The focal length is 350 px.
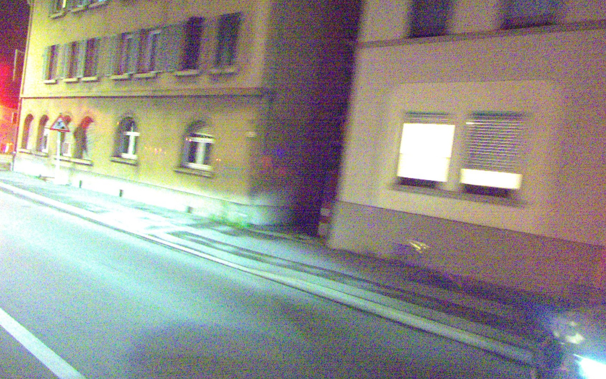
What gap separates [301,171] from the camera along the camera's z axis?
12.3 m

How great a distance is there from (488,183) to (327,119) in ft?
24.1

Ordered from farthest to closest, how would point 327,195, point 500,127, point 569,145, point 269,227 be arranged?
point 327,195
point 269,227
point 500,127
point 569,145

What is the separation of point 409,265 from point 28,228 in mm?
7759

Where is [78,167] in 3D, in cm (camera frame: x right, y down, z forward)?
(-977, -93, 1552)

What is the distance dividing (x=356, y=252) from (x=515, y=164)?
369 centimetres

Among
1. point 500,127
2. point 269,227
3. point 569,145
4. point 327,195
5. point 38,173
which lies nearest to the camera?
point 569,145

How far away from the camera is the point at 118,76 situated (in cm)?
1406

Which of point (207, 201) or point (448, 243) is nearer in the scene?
point (448, 243)

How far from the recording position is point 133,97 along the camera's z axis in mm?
13420

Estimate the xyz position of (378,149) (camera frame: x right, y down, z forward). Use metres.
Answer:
(1.72, -0.88, 7.95)

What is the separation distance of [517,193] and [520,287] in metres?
1.66

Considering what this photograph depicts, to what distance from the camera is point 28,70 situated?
18762 millimetres

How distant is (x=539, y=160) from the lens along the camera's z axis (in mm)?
6299

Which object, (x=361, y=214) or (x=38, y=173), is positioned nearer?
(x=361, y=214)

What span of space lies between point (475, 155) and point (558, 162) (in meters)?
1.40

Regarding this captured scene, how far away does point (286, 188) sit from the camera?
1163 centimetres

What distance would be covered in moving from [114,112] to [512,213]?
14.2 m

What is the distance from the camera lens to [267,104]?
10301 mm

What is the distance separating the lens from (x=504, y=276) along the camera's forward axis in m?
6.42

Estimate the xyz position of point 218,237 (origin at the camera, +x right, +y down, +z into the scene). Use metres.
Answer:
(-2.05, 1.12, 8.54)

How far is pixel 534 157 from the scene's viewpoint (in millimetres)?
6339

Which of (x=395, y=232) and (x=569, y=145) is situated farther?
(x=395, y=232)
